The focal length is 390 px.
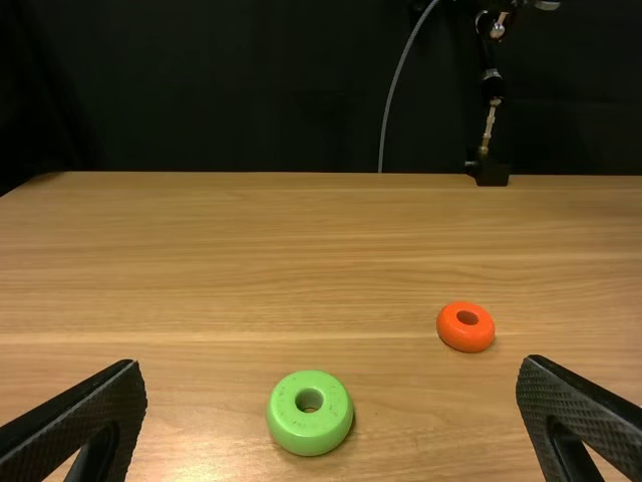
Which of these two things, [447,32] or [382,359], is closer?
[382,359]

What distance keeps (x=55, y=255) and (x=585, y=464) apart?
46.2 centimetres

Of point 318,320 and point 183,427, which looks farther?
point 318,320

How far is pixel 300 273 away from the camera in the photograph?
38.2 centimetres

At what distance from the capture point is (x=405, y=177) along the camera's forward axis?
60.2 cm

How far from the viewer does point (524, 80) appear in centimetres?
65.6

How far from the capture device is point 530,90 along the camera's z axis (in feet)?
2.178

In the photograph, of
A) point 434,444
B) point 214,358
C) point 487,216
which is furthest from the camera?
point 487,216

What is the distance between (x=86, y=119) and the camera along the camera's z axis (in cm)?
65.0

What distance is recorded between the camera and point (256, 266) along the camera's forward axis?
0.390 m

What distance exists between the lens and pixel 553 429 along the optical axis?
0.069m

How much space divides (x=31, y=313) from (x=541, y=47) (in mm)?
767

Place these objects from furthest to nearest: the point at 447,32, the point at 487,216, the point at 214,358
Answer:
the point at 447,32 > the point at 487,216 > the point at 214,358

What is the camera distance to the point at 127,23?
581mm

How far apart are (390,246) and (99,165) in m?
0.555

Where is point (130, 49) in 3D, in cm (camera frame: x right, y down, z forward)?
(-29.8, -29.2, 59.9)

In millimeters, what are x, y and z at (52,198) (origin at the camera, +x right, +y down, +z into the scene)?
(-360, -54, 515)

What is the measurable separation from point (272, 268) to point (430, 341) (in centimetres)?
16.5

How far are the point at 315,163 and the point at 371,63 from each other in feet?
0.621

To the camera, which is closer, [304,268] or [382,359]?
[382,359]

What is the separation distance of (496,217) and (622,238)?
14.1cm

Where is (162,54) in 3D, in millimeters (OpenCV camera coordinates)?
(-252, -286, 605)

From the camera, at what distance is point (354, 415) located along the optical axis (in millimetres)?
249
